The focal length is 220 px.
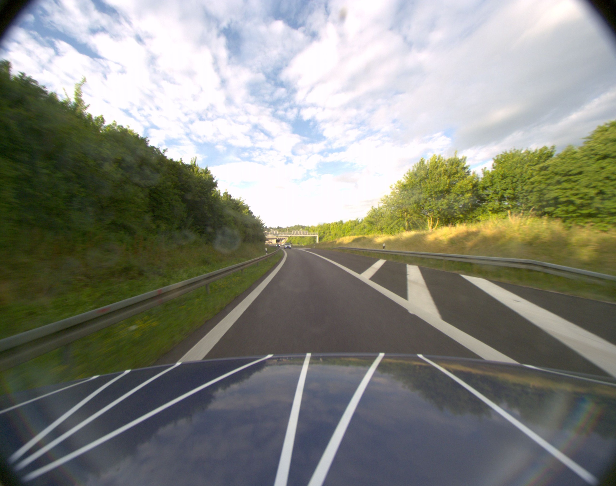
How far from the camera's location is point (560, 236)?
10.4 metres

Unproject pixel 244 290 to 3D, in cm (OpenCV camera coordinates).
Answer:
(-236, 164, 788)

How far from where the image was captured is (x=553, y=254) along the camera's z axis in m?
9.50

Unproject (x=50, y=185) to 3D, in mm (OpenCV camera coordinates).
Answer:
(-8010, -1839, 6690)

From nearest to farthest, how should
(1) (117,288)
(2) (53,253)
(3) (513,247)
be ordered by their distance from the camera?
(2) (53,253), (1) (117,288), (3) (513,247)

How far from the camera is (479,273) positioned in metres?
8.54

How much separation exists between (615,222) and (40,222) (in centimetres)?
2102

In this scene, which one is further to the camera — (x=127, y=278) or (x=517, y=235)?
(x=517, y=235)

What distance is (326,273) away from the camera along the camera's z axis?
1130cm

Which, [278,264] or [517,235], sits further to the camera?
[278,264]

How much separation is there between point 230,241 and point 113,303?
18626mm

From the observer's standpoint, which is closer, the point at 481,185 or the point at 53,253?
the point at 53,253

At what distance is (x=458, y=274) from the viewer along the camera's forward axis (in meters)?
9.11

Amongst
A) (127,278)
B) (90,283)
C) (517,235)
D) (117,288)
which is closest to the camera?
(90,283)

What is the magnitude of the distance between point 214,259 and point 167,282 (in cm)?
661

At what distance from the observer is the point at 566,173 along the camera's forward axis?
370 inches

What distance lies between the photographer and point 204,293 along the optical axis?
7473 mm

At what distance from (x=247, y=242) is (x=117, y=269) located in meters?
24.9

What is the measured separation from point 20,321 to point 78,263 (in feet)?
9.17

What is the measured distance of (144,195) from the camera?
452 inches

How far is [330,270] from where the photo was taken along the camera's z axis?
41.2 feet

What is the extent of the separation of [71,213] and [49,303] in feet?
13.7

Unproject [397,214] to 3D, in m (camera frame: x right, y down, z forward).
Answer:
(11.64, -4.02, 28.47)
